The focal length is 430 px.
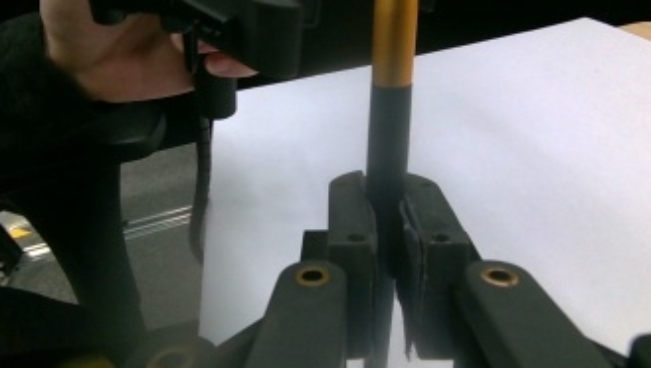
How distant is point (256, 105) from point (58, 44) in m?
0.269

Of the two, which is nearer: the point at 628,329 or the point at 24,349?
the point at 628,329

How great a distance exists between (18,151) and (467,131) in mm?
359

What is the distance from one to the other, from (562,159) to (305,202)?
0.683 feet

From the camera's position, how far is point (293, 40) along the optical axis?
12.7cm

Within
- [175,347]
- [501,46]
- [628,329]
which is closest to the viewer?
[175,347]

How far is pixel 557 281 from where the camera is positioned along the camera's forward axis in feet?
0.815

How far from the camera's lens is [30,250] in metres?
1.440

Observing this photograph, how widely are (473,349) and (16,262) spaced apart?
1.651 m

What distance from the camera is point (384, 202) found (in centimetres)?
9.2

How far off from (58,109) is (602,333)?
1.130 ft

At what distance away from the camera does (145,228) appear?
151.3 cm

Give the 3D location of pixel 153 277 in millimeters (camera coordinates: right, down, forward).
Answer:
(-517, 283, 1313)

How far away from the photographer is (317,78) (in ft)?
1.743

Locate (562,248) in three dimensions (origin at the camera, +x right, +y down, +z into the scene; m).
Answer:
(0.151, 0.041, 0.267)

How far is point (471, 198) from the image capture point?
1.039ft

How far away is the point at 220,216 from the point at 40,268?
4.443 feet

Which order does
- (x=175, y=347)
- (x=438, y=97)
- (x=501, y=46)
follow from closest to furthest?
(x=175, y=347) → (x=438, y=97) → (x=501, y=46)

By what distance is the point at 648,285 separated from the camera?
0.236 metres

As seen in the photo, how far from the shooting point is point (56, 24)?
0.740ft

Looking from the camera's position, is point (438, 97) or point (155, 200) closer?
point (438, 97)

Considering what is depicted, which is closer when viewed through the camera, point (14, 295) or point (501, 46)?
point (14, 295)

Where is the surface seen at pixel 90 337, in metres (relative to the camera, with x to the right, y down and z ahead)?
(-0.188, 0.123, 0.349)
